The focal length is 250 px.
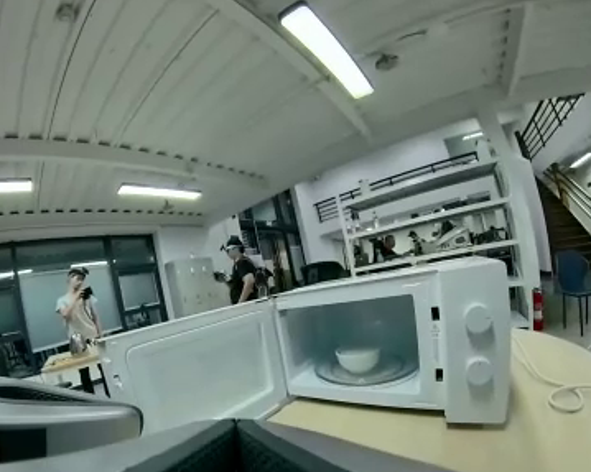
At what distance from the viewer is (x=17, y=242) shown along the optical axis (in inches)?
98.75

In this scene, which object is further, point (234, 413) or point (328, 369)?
point (328, 369)

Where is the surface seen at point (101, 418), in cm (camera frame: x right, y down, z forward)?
(-8.8, 8.2, 7.2)

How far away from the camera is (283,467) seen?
0.057 m

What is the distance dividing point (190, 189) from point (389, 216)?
281.0 cm

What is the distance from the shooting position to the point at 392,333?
65.4 cm

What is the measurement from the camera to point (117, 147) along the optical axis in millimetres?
2388

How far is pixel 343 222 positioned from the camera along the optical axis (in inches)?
130.99

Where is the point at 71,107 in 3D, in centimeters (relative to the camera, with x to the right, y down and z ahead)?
(-182.6, -126.8, 161.3)

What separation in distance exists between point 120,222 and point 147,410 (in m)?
4.662

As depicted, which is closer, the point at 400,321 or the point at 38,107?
the point at 400,321

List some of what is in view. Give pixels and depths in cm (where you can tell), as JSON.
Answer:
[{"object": "open microwave", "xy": [465, 342], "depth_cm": 32.7}, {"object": "white cord", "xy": [575, 395]}, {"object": "staircase", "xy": [572, 231]}, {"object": "bowl", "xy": [356, 359], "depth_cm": 50.0}]

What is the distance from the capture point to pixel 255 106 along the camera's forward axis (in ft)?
8.807

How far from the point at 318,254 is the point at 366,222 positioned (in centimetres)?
238.2

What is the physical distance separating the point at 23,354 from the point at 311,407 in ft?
14.997

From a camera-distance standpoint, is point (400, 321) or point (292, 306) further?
point (400, 321)

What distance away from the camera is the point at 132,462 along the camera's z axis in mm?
41

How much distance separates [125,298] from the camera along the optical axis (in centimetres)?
382.9
